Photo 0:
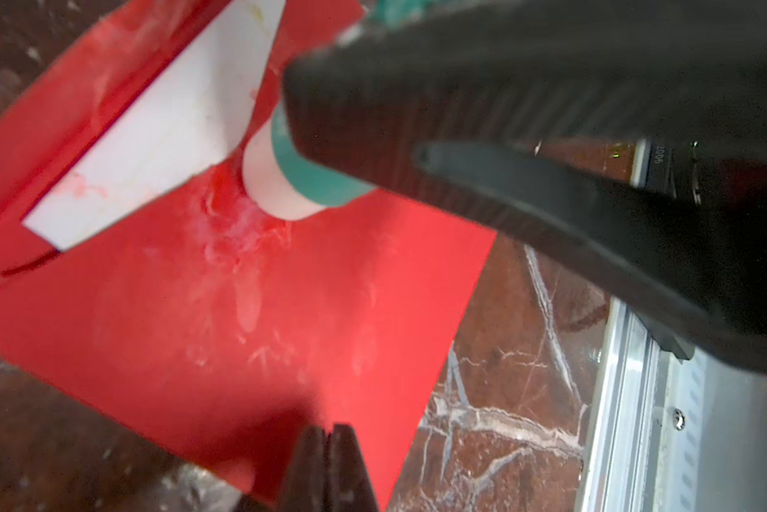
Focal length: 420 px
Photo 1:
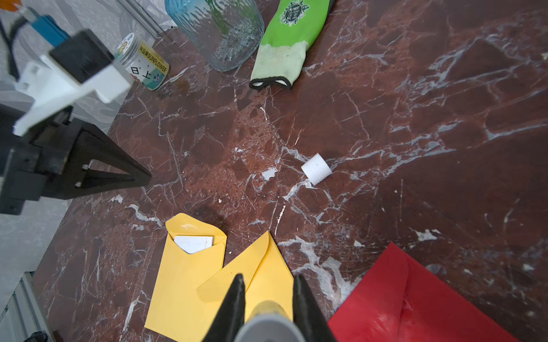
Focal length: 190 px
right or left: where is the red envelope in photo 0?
left
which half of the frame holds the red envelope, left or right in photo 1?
right
